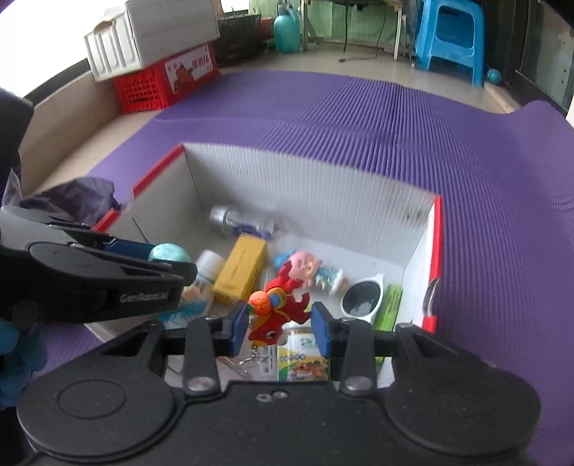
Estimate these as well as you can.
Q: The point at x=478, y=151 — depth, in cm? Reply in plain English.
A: Roughly 42.6 cm.
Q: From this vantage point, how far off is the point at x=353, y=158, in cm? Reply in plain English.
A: Depth: 41.4 cm.
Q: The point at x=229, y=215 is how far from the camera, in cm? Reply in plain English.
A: The camera is 29.8 cm from the point at x=229, y=215.
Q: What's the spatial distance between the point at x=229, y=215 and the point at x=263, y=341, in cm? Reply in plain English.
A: ~18.7 cm
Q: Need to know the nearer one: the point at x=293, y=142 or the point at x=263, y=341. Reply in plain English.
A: That's the point at x=263, y=341.
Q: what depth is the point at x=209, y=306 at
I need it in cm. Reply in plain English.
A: The camera is 25.1 cm from the point at x=209, y=306.
